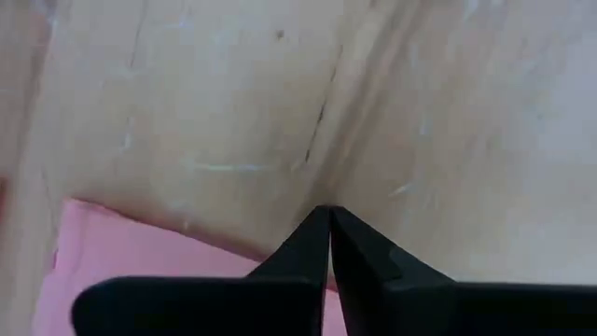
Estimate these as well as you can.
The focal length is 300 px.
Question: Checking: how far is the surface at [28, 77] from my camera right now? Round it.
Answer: 8 cm

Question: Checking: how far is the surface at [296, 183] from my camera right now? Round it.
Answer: 10 cm

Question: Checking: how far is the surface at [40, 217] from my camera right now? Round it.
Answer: 9 cm

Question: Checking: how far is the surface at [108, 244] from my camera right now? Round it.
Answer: 10 cm

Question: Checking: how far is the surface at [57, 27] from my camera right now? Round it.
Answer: 8 cm

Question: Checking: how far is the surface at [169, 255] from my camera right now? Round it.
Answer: 10 cm

